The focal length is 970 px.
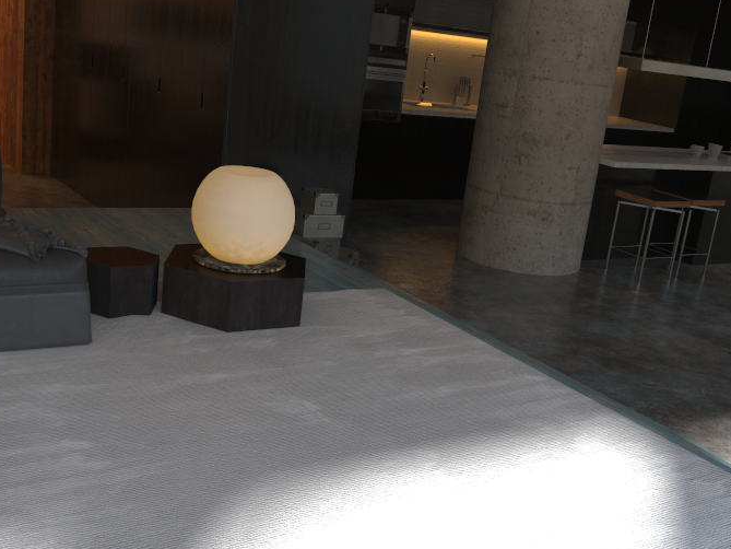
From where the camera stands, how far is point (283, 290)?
14.2 ft

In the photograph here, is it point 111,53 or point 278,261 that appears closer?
point 278,261

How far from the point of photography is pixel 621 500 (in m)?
3.10

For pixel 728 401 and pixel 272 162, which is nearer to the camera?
pixel 728 401

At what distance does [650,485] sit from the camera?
323 cm

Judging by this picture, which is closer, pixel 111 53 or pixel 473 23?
pixel 111 53

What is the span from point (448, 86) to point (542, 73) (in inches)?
163

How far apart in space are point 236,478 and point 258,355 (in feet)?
3.48

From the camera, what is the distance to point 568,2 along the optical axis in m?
7.31

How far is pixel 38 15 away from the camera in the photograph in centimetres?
890

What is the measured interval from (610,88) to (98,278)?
492 centimetres

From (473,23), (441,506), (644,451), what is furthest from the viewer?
(473,23)

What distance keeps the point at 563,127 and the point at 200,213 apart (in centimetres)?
407

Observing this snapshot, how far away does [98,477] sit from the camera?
2.88 metres

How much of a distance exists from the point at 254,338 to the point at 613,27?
4633mm

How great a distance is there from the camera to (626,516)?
299cm

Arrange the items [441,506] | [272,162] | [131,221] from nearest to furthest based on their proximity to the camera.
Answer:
[441,506]
[131,221]
[272,162]

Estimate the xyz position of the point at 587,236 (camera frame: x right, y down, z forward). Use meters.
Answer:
(1.98, -0.34, 8.55)

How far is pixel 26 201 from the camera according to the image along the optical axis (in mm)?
8140

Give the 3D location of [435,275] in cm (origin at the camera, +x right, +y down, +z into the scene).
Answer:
(54, 0, 746)

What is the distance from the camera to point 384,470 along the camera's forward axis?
3.11 metres

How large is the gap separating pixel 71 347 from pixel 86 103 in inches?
195

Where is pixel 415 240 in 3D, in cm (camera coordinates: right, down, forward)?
(45, -30, 855)
